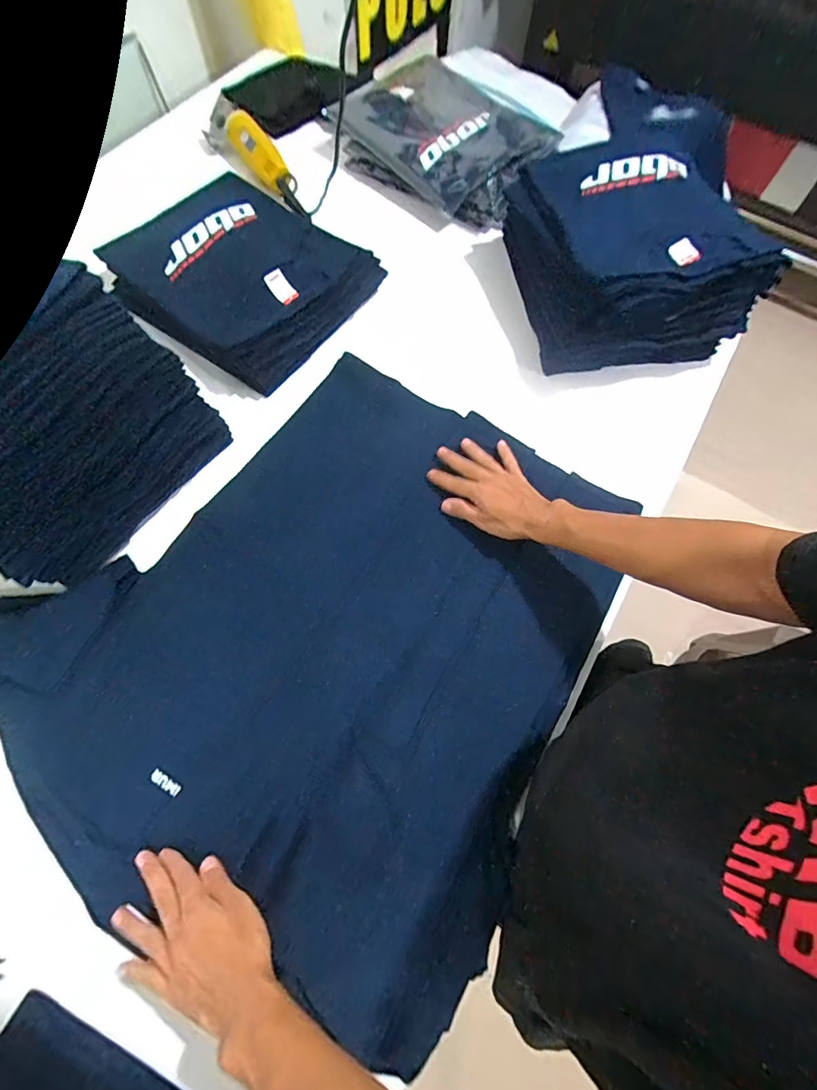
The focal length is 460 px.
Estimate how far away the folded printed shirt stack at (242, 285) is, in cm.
74.8
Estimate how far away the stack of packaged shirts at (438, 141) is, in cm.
87.0
